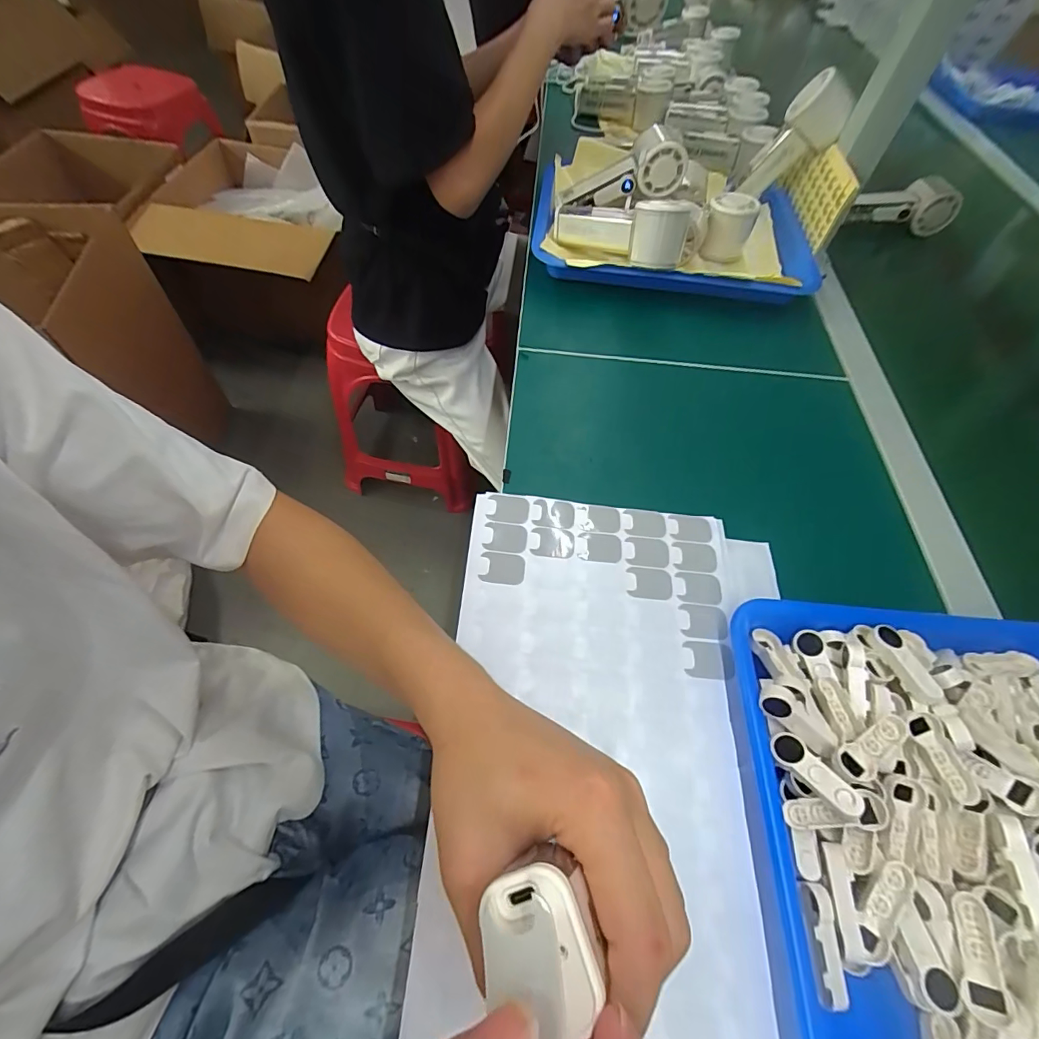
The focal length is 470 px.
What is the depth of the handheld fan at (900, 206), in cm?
67.2
